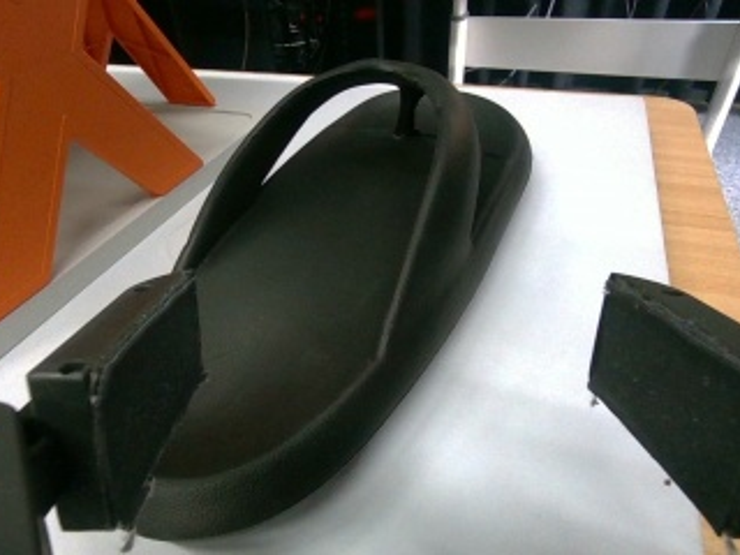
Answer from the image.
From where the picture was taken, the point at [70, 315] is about eight inches away.
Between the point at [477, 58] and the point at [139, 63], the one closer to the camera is the point at [139, 63].
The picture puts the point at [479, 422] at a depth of six inches.
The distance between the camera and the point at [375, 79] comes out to nine inches.
